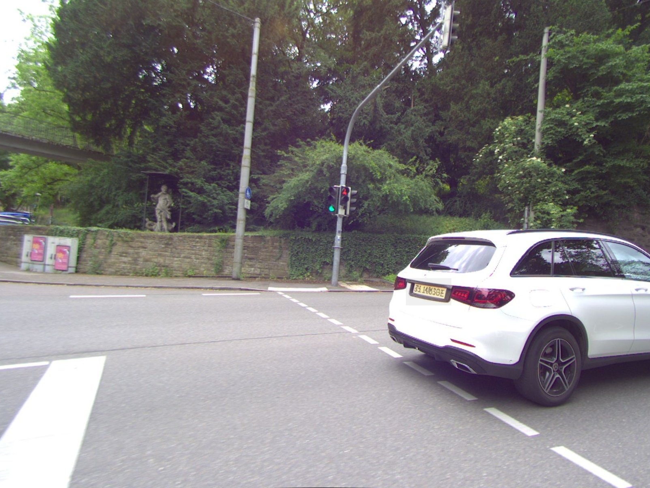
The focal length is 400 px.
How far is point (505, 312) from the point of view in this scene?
3463 millimetres

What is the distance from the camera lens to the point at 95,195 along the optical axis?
2127cm

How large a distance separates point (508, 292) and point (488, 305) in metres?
0.29

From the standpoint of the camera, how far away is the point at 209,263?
48.8ft

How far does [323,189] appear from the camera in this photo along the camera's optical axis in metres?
14.7

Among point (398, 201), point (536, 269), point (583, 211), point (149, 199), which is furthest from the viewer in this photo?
point (149, 199)

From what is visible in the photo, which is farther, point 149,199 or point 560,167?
point 149,199

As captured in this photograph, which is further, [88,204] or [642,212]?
[88,204]

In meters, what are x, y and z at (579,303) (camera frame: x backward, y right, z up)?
(-3.89, 2.48, -0.55)

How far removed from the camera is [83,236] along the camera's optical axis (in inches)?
608

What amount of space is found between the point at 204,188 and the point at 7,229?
848 centimetres

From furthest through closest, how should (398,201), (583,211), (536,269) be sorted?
(583,211)
(398,201)
(536,269)

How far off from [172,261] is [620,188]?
17978mm

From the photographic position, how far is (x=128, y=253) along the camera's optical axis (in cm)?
1504

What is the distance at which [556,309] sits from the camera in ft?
12.3

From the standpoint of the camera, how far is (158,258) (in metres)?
14.9

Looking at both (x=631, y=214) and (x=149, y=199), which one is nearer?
(x=631, y=214)

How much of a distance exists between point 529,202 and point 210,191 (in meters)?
13.0

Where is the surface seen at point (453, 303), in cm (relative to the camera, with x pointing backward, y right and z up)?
(-335, 108, -48)

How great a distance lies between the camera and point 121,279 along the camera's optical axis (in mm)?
11925

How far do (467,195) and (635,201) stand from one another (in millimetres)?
7058

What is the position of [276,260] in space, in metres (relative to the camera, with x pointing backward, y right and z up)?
(-15.03, -1.85, -0.61)

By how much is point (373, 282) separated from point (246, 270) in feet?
37.7
